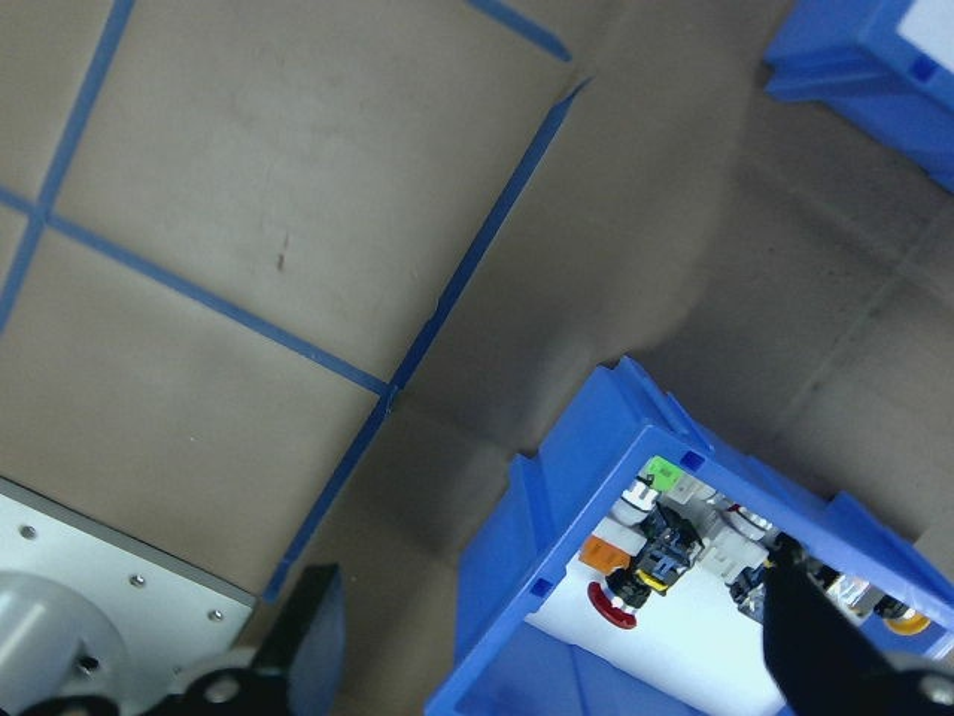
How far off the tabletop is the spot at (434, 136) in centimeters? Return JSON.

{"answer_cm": 0.0}

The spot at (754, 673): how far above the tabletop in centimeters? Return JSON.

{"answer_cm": 2.4}

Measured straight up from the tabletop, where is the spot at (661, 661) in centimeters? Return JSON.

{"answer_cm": 2.5}

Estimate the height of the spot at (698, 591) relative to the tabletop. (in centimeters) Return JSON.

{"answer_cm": 2.6}

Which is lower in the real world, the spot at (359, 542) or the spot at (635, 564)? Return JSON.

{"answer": "spot at (359, 542)"}

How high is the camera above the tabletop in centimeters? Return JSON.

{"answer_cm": 43.1}

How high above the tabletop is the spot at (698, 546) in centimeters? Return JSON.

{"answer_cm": 6.2}

